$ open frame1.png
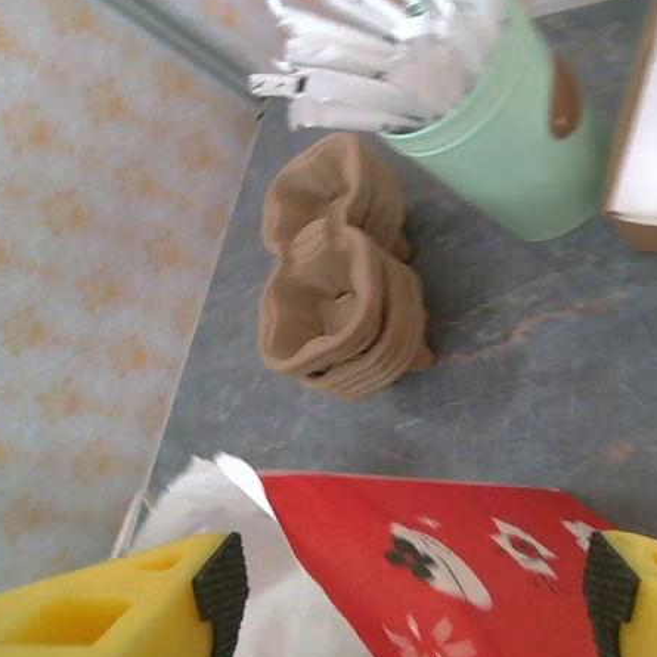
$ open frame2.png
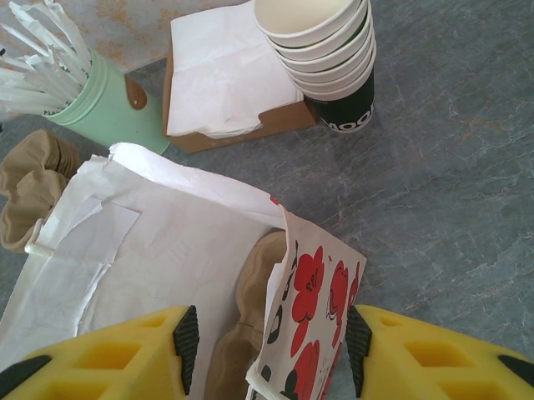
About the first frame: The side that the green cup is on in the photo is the right.
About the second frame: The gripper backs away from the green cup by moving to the right.
